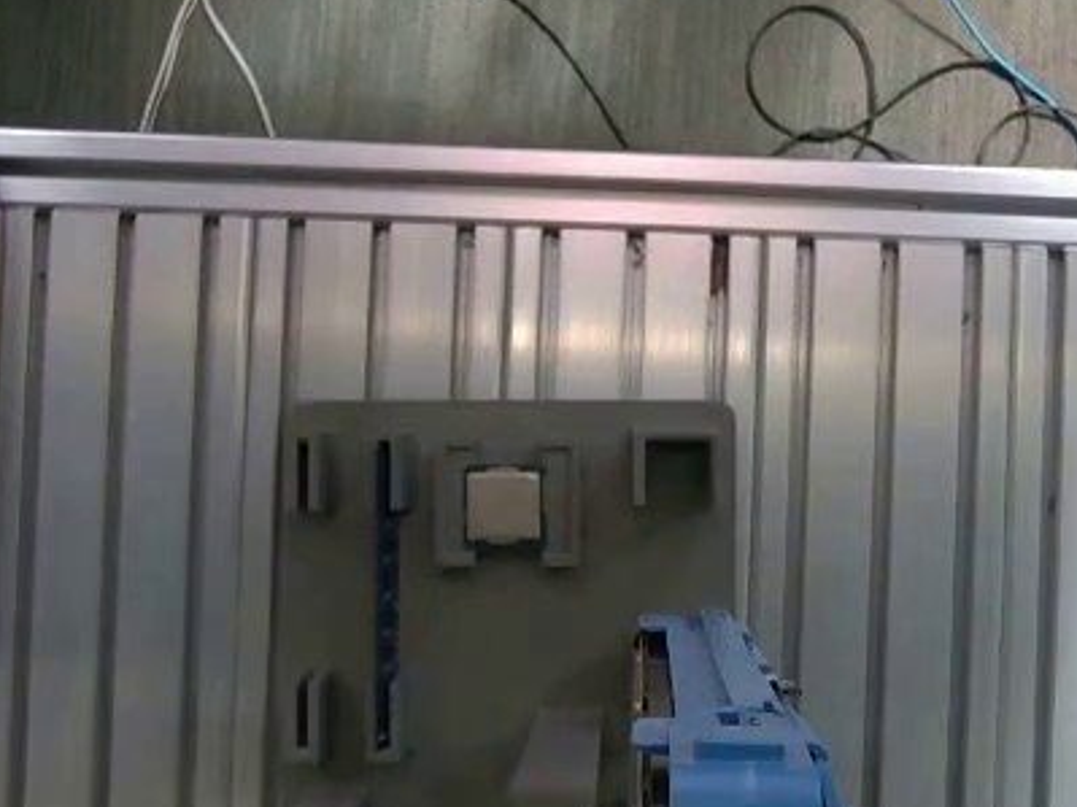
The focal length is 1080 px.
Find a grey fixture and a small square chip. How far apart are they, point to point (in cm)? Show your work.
Grey fixture: at (605, 597), depth ≈ 48.9 cm
Small square chip: at (503, 506), depth ≈ 48.0 cm
Offset in the image plane ≈ 6.2 cm
Depth offset = 48.9 − 48.0 = 0.9 cm
Distance = √(offset in the image plane² + depth offset²) = √(6.2² + 0.9²) = 6.3 cm
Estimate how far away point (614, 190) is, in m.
0.51
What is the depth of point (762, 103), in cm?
135.9
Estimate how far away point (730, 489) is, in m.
0.50
